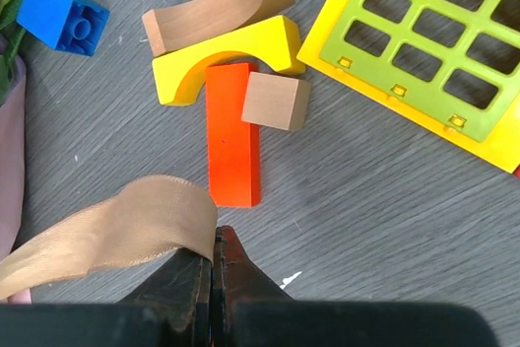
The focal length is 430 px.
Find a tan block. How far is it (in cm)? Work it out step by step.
Position in the image: (276, 94)
Edges: (246, 95), (306, 107)
Span in pixels = √((306 - 246)² + (107 - 95)²) = 61 px
True span ≈ 3.0 cm
Depth = focal length × true span / span in pixels = 430 × 3.0 / 61 = 21.1 cm
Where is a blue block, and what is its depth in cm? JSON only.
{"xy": [61, 17], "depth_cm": 24.6}
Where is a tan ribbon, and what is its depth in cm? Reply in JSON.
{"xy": [157, 219], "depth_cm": 12.6}
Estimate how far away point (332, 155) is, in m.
0.217
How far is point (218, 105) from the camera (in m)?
0.227
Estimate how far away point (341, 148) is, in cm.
21.5
